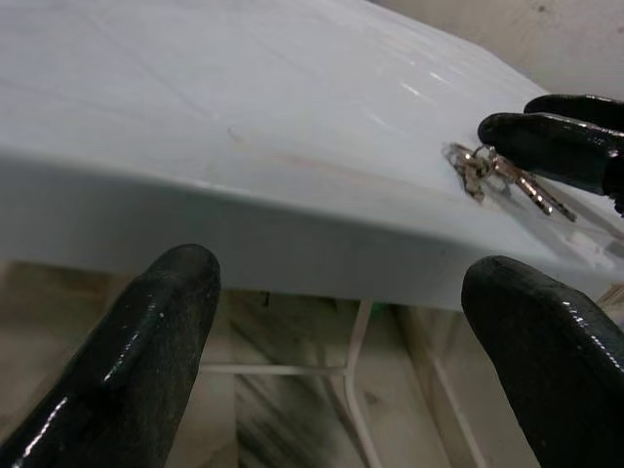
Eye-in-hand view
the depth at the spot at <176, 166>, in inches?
4.9 inches
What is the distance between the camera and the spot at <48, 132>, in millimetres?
114 millimetres
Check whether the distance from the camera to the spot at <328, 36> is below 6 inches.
No
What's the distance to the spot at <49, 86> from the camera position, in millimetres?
133 millimetres
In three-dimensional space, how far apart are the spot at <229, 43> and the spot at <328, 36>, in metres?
0.157 metres
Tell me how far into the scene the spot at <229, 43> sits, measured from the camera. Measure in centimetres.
24.7 centimetres
